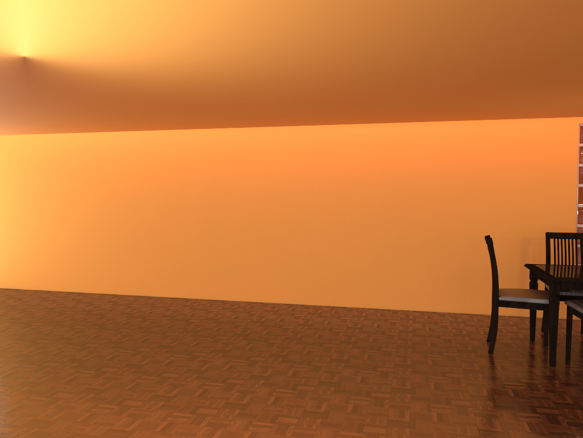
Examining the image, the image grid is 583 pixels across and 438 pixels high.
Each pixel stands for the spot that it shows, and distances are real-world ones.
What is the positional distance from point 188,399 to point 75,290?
3.52 metres

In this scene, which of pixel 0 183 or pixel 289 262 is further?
pixel 0 183

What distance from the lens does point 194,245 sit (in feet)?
17.4

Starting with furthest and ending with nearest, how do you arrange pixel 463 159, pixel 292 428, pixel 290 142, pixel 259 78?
pixel 290 142 > pixel 463 159 > pixel 259 78 > pixel 292 428

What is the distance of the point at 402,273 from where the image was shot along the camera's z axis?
4.80 meters

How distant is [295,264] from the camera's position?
16.6 ft

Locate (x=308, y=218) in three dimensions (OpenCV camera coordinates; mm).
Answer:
(166, -8, 4997)

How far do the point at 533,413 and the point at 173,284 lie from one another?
149 inches

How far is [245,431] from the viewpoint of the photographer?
234 centimetres

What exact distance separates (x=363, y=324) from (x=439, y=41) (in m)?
2.76

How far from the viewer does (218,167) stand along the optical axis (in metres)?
5.20

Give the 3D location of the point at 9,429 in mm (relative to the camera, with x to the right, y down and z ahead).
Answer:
(-1314, 979, 2357)

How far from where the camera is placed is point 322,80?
2.74 m

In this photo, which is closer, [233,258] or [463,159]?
[463,159]

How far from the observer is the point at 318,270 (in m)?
5.00

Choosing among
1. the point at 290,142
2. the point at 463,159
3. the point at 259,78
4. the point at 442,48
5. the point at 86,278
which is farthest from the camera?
the point at 86,278

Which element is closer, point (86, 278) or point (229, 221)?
point (229, 221)

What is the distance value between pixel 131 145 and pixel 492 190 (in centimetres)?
367

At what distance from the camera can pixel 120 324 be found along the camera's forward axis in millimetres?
4253

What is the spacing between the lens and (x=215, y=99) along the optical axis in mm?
3297

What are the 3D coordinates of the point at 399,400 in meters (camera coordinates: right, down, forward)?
(0.58, 0.97, 2.70)

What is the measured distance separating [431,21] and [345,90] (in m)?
1.20

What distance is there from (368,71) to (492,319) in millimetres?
2208
